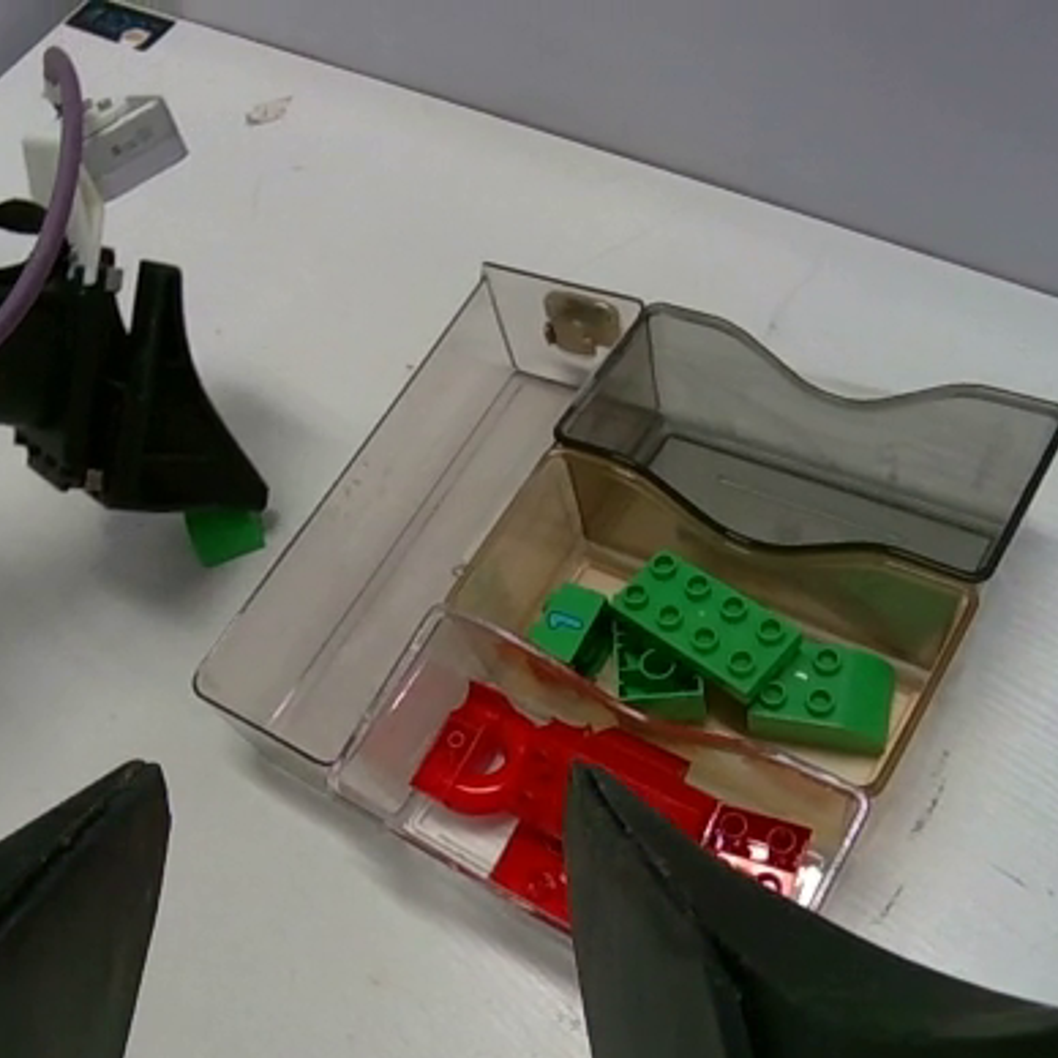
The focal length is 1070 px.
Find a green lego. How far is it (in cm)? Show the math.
Pixel: (830, 702)
Edges: (766, 686), (890, 706)
Size in the image = √((890 − 766)² + (706 − 686)²) = 126 px
Real size ≈ 4.3 cm
Distance from the camera = focal length × real size ÷ size in the image = 1070 × 4.3 ÷ 126 = 36.5 cm
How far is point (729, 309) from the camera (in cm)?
49.6
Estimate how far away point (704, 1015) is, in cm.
8.3
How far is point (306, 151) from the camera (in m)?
0.648
